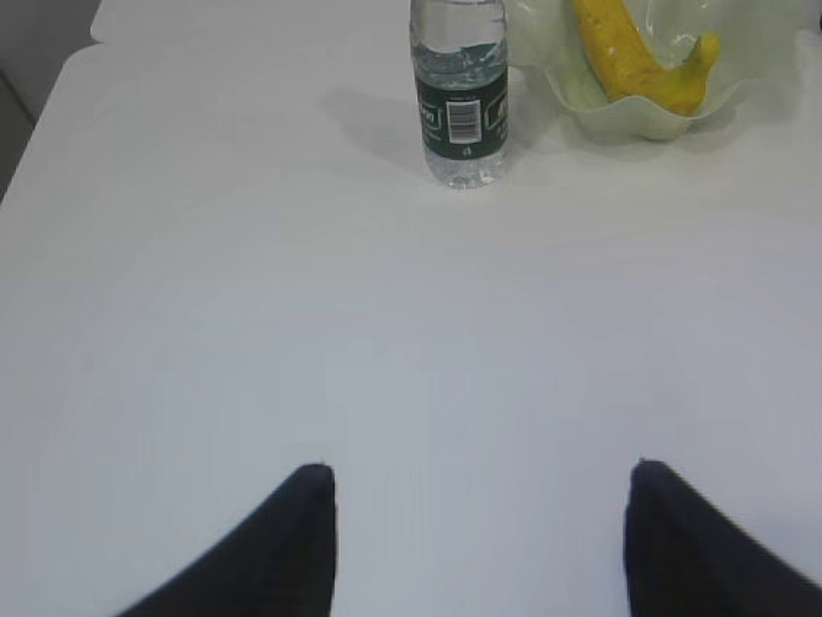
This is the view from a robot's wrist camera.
[request] remaining TCP advance to the bottle @ column 457, row 35? Give it in cm.
[reply] About 33.8 cm.
[request] sideways offset the bottle @ column 457, row 35 vs gripper
Give it in cm.
[reply] Approximately 1.0 cm to the left.
[request] The bottle @ column 457, row 35: how far above or below the gripper axis, as the wrist camera sees it? Give it in cm.
[reply] Should be 8.0 cm up.
